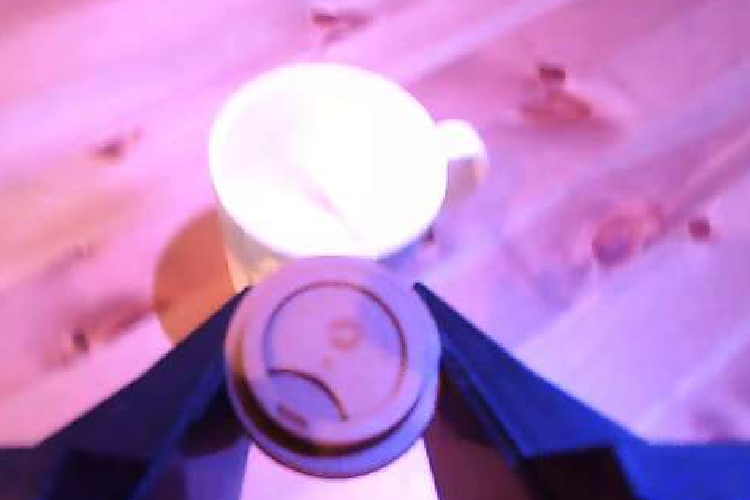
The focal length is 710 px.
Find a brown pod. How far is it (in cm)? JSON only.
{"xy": [331, 345], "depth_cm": 9.6}
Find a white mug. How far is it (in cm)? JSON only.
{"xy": [331, 160], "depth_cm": 30.3}
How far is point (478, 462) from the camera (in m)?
0.09
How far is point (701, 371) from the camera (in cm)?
29.3
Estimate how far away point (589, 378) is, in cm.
28.8
